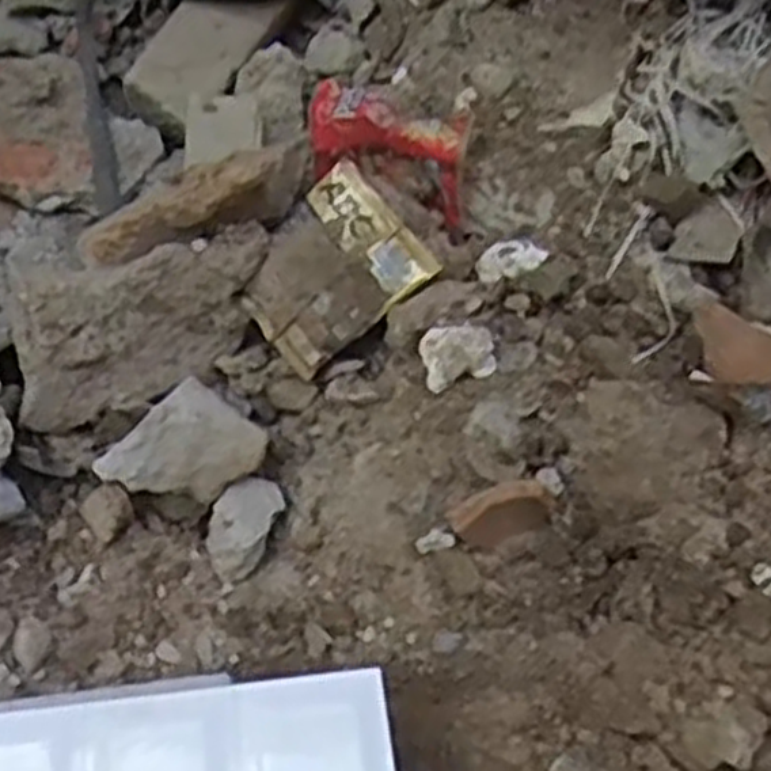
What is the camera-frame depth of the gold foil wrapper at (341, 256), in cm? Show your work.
Opposite edges: (263, 336), (399, 216)
Physical span across the view ≈ 10.8 cm
Span in the image = √((399 - 263)² + (336 - 216)²) = 181 px
Focal length ≈ 1070 px
Distance from the camera = focal length · physical span / span in the image = 1070 · 10.8 / 181 = 63.8 cm
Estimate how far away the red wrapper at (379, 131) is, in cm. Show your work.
Opposite edges: (307, 117), (464, 156)
Physical span across the view ≈ 9.8 cm
Span in the image = √((464 - 307)² + (156 - 117)²) = 162 px
Distance from the camera = focal length · physical span / span in the image = 1070 · 9.8 / 162 = 64.7 cm
